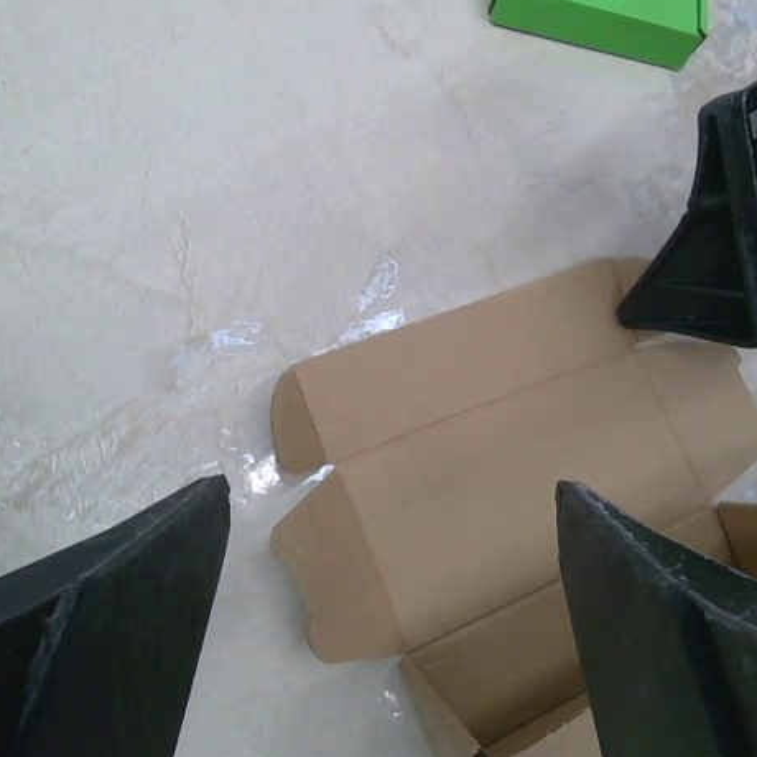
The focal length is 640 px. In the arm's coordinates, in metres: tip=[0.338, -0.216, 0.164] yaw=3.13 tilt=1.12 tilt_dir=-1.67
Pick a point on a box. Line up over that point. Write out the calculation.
Box: pixel (642, 23)
Going straight down, the gripper lands at: (343, 527)
Offset right in the picture ≈ 0.159 m
Offset up in the picture ≈ 0.284 m
Picture right, in the arm's axes = (cos(yaw), sin(yaw)) = (cos(3.13), sin(3.13)) = (-1.000, 0.012)
Picture up, in the arm's axes = (-sin(yaw), cos(yaw)) = (-0.012, -1.000)
Move = offset right * picture right + offset up * picture up = 0.159 * (-1.000, 0.012) + 0.284 * (-0.012, -1.000) = (-0.162, -0.282) m
Target = tip + move = (0.338, -0.216) + (-0.162, -0.282) = (0.176, -0.498) m
Length of the move = sqrt((-0.162)^2 + (-0.282)^2) = 0.325 m
Already lined up (within 0.02 m)? 0.325 >= 0.02, so no
